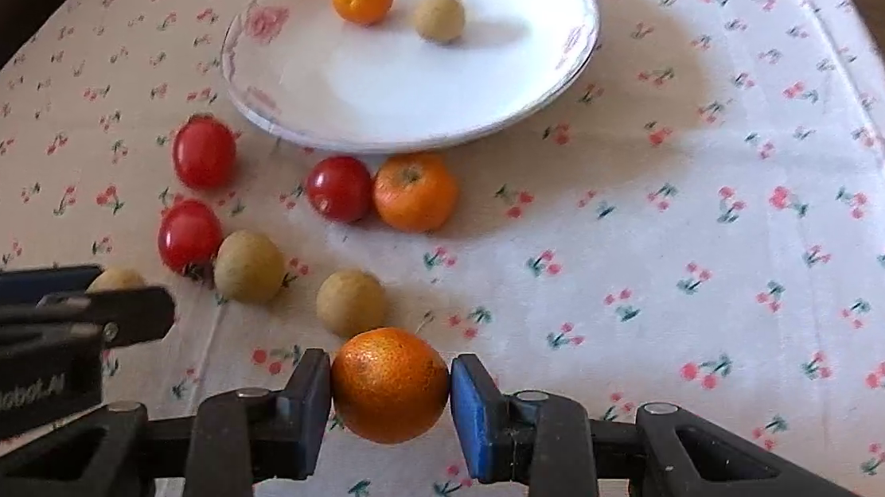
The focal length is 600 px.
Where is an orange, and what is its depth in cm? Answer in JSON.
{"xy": [389, 378], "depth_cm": 13.1}
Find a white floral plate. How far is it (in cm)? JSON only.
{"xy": [318, 79], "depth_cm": 29.6}
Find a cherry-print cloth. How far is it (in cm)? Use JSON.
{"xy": [716, 231], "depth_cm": 21.7}
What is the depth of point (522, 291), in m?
0.219
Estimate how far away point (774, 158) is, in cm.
22.9
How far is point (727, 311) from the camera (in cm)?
19.8
